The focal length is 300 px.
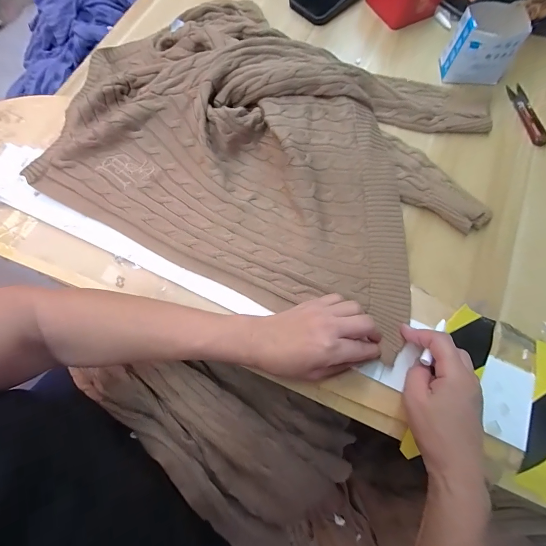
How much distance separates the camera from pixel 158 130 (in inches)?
16.28

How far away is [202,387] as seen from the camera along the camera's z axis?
353 mm

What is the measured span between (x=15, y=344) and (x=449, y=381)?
351 millimetres

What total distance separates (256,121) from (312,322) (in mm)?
277

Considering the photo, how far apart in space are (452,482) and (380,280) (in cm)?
20.4

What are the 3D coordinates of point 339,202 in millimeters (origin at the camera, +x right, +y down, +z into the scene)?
(86, -92, 394)

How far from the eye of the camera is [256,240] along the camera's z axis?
38.3 cm

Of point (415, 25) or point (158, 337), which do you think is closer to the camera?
point (158, 337)

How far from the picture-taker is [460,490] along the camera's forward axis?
23.2 centimetres

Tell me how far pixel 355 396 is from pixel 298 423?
0.092 m

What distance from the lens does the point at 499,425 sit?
31.9cm

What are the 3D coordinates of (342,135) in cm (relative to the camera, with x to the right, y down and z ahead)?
(9.2, -18.1, 40.1)

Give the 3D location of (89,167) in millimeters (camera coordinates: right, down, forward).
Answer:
(-244, -140, 407)

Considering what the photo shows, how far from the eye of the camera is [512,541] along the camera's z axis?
52.3 centimetres

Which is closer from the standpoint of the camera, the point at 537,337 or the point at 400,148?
the point at 537,337

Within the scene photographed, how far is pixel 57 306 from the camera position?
0.259 m

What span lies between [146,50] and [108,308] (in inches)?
17.34

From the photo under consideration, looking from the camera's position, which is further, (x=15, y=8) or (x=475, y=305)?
(x=15, y=8)

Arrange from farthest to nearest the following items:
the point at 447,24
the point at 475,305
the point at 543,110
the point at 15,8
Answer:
the point at 15,8 → the point at 447,24 → the point at 543,110 → the point at 475,305

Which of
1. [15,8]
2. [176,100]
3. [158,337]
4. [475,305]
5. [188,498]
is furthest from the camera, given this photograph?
[15,8]

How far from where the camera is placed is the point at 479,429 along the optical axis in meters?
0.243

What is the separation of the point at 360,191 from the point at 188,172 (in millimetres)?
230

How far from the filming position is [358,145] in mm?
402
